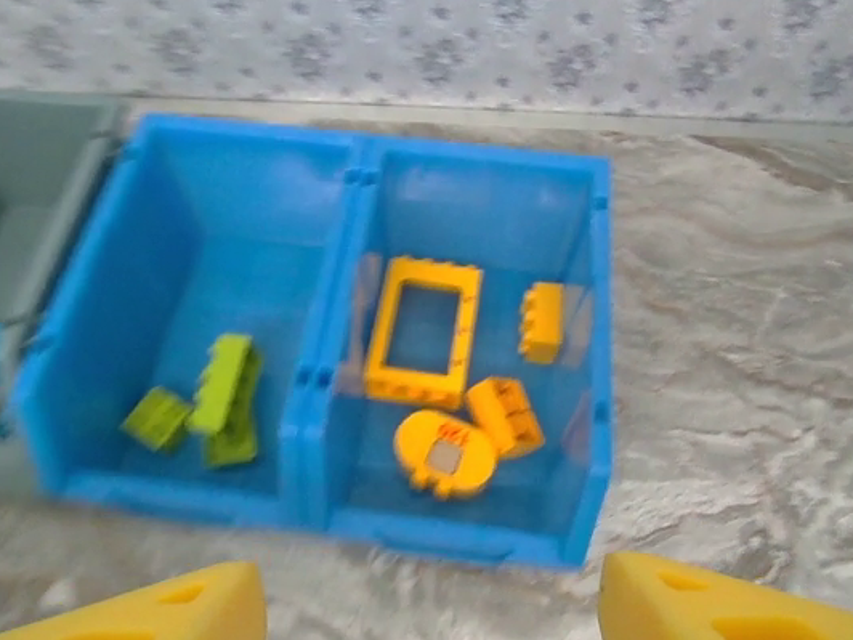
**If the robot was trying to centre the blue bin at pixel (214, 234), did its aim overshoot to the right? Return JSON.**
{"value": "yes"}

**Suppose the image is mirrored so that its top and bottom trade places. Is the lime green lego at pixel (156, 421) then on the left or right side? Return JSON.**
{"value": "left"}

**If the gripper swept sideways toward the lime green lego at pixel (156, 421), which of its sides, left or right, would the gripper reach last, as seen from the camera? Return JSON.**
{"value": "left"}

